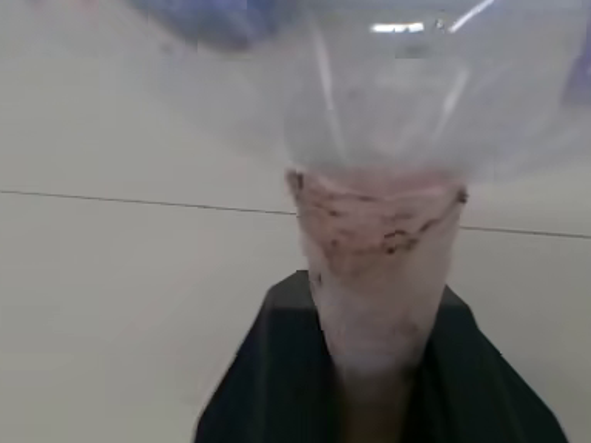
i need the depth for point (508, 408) 6.2 centimetres
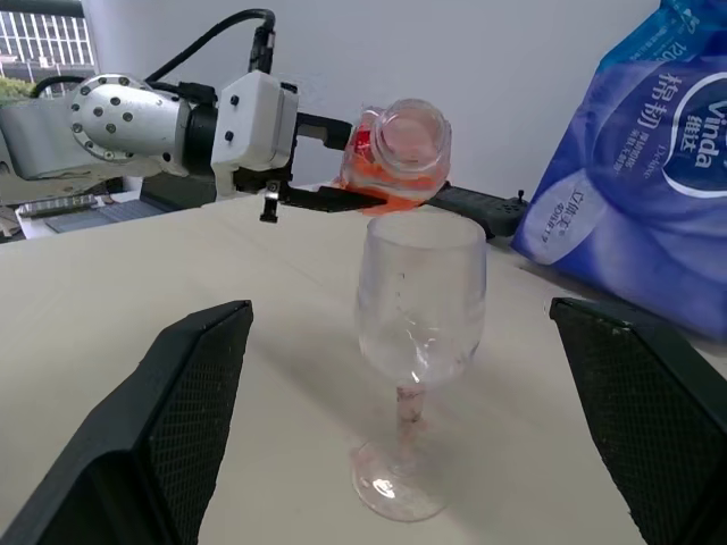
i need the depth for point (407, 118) 25.8 centimetres
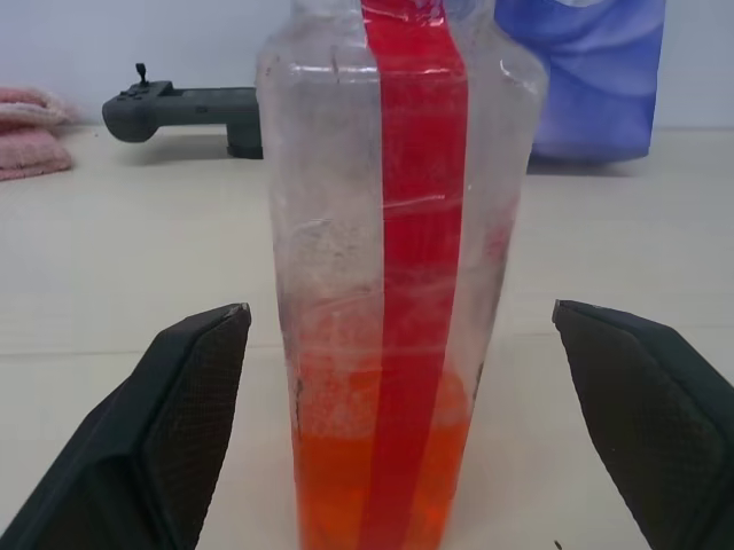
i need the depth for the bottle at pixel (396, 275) 8.2 centimetres
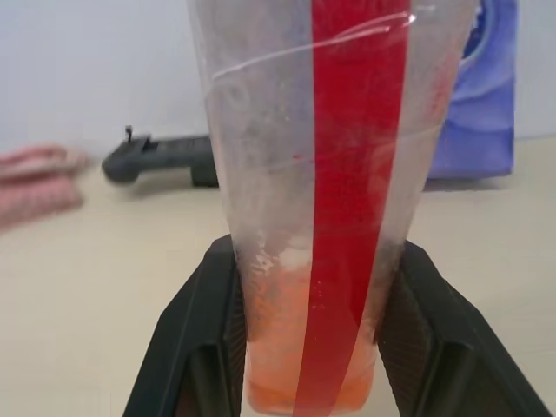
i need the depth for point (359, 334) 7.5 centimetres
